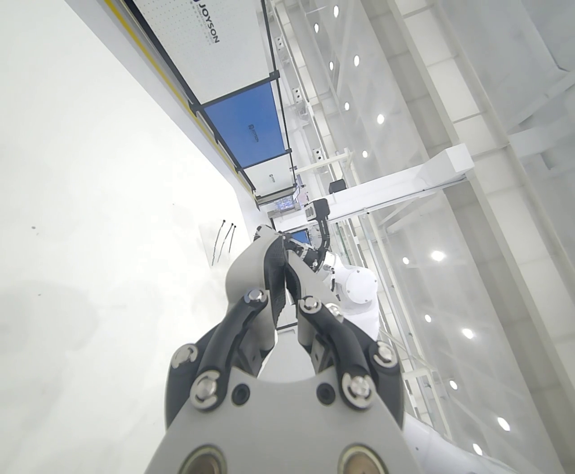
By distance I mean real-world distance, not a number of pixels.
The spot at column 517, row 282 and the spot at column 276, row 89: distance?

Best guess: 350.4 centimetres.

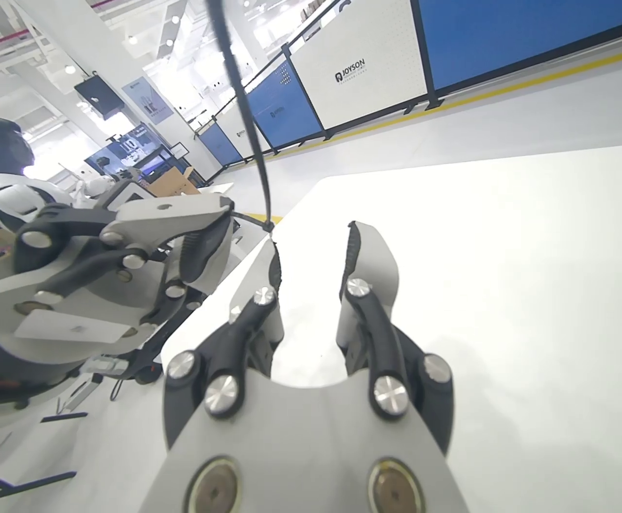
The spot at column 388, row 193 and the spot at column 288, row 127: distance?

Best guess: 329.6 centimetres.

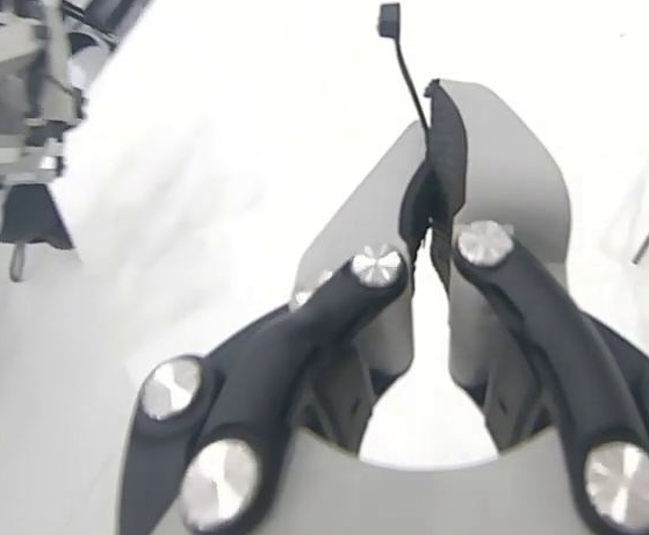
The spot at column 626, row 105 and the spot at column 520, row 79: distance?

Best guess: 6.5 centimetres.

